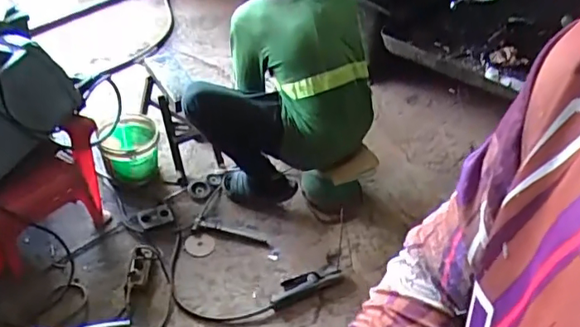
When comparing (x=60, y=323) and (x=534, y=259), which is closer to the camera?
(x=534, y=259)

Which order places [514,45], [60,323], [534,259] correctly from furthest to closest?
1. [514,45]
2. [60,323]
3. [534,259]

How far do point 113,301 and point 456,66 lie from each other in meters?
1.46

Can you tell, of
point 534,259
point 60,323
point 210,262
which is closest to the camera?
point 534,259

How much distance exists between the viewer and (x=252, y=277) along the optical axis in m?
1.57

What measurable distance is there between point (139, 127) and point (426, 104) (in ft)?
3.62

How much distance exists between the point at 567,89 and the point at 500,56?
76.84 inches

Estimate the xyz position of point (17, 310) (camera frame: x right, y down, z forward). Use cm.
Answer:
(-70.1, 37.9, 140.7)

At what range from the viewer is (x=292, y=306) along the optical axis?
4.942 ft

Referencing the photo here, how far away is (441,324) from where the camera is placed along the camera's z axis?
323 millimetres

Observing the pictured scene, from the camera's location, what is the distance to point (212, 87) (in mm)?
1424

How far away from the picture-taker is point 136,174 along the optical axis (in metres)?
1.72

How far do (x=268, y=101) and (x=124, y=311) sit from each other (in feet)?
2.27

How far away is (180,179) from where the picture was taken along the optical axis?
182.9 cm

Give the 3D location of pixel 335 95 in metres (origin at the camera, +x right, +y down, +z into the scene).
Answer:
(0.128, -0.188, 1.525)

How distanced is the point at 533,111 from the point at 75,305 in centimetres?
145.1

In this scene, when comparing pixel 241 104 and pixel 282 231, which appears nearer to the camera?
pixel 241 104

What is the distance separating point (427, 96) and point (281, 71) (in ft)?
2.94

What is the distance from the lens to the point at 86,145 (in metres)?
1.56

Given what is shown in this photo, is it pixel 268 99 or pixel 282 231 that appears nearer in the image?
pixel 268 99

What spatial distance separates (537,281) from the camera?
239mm

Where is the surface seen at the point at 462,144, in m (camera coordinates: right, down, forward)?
(0.647, -0.070, 2.047)

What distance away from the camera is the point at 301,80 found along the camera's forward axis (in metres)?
1.52
